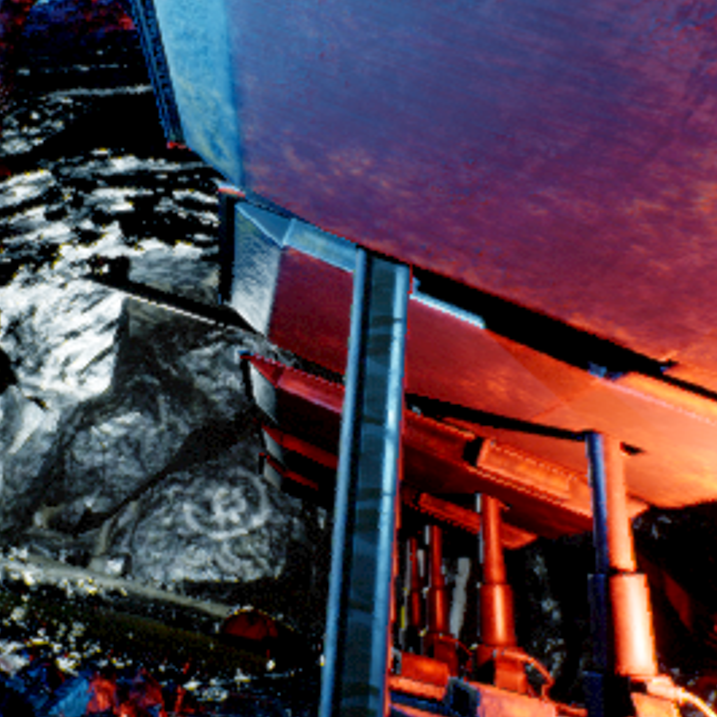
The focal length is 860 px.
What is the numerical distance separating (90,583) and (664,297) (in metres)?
13.3

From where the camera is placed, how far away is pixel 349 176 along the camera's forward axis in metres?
2.68

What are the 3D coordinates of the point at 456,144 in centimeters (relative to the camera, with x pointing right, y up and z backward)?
(24, 57, -230)

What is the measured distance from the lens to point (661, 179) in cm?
214

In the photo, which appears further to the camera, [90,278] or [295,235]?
[90,278]

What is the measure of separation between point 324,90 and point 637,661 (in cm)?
333

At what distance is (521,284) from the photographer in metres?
2.94

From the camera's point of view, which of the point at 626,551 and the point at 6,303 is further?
the point at 6,303

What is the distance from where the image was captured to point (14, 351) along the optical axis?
12264 mm

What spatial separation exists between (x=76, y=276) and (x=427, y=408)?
7218 mm

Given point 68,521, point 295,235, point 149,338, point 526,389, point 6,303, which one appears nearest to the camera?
point 295,235

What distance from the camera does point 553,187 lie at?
233 centimetres

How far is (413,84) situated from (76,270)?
9806mm

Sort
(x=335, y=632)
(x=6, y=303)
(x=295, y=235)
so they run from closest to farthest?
(x=335, y=632)
(x=295, y=235)
(x=6, y=303)

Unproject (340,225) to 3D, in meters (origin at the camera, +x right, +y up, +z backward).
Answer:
(-0.08, 0.47, -3.03)

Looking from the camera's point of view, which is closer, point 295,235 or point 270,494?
point 295,235

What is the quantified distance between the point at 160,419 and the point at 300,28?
16774mm

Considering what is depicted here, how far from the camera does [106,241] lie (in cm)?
885

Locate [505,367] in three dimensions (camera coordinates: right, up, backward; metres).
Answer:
(0.66, -0.03, -4.36)

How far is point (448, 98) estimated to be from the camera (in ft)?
6.97

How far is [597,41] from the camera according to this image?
5.85ft

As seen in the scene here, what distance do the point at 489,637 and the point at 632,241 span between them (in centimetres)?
526

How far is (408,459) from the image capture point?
7.25m
